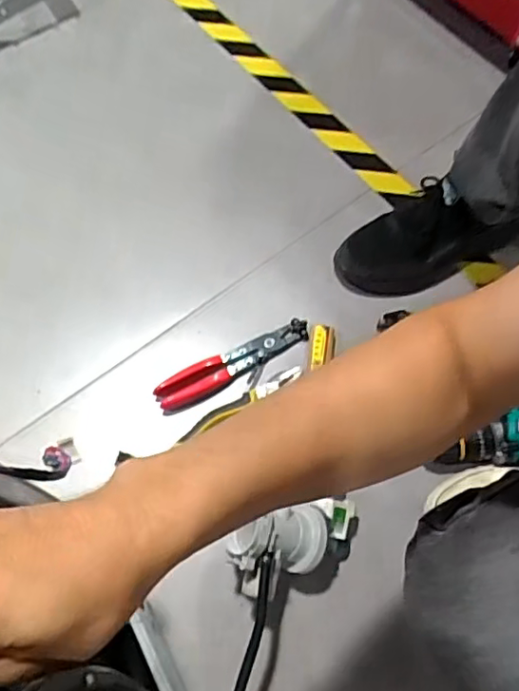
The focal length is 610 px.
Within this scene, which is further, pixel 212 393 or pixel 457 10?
pixel 457 10

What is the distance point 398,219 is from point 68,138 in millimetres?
574

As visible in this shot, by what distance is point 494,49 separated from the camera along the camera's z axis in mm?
1026

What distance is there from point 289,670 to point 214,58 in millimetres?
906

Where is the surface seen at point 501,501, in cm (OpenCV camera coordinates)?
(16.2, 10.5, 41.5)

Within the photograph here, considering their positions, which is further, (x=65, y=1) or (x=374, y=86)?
(x=374, y=86)

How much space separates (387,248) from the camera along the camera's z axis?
83.5 centimetres

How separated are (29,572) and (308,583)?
53.7cm

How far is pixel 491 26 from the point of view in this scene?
1.070 meters

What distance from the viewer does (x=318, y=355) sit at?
78.0cm

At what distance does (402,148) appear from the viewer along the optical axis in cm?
133.7

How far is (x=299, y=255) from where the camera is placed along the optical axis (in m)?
0.858

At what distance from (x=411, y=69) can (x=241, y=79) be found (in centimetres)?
38.0

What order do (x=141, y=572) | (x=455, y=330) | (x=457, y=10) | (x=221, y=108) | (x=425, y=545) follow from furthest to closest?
1. (x=457, y=10)
2. (x=221, y=108)
3. (x=425, y=545)
4. (x=455, y=330)
5. (x=141, y=572)

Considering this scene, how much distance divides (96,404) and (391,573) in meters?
0.411

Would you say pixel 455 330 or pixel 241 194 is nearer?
pixel 455 330

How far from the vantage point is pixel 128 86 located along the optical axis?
1010 mm

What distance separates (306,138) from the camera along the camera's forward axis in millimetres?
992

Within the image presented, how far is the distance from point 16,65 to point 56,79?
7.7 centimetres

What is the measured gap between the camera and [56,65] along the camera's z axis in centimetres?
100.0

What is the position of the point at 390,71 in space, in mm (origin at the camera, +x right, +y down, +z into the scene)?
(243, -510, 1172)

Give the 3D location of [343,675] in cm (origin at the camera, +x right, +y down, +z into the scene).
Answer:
(9.3, 36.5, 67.0)

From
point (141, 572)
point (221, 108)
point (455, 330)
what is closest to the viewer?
point (141, 572)
